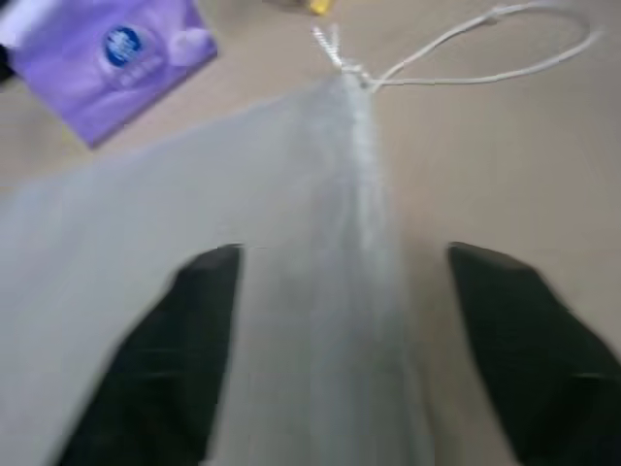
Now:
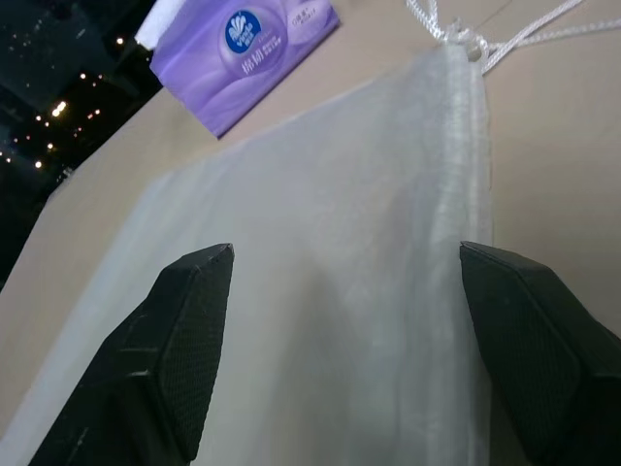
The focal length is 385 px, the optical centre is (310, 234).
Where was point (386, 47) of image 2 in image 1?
[263, 81]
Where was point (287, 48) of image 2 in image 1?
[168, 68]
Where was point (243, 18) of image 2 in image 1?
[123, 34]
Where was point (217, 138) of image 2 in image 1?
[91, 149]
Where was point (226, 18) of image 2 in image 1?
[106, 32]
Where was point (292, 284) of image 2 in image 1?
hidden
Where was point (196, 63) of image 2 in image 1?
[70, 70]
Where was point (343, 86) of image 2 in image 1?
[226, 111]
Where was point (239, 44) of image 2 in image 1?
[118, 57]
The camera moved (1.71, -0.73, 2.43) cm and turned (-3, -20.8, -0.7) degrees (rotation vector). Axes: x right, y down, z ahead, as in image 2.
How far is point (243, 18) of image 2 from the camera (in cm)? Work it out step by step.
Match in image 1: (123, 34)
Lens distortion: small
With the camera's turn undone = (123, 34) rotated by (3, 20.8, 0.7) degrees = (275, 28)
Disparity in x = 275 - 243 = 32 px
Pixels from centre = 275 - 310 = -35 px
Depth = (focal length × move right - pixels from centre × move ahead) / disparity = (385 × 1.71 - (-35) × 2.43) / 32 = (658.35 - (-85.05)) / 32 = 743.4 / 32 = 23.2 cm
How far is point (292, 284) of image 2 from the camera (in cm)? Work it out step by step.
Match in image 1: hidden, so can't triangulate
Depth ≈ 13.8 cm
